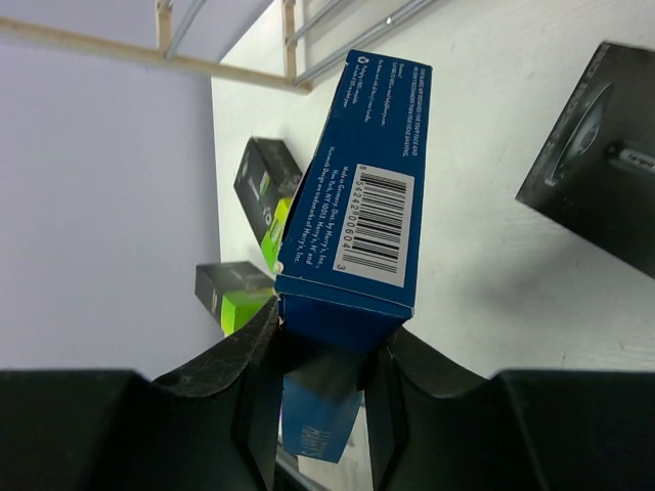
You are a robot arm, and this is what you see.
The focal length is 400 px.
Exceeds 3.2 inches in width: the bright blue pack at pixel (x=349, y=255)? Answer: No
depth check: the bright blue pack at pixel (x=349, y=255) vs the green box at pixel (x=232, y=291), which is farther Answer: The green box
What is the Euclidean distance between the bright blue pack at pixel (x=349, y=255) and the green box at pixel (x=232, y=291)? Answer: 52.5 centimetres
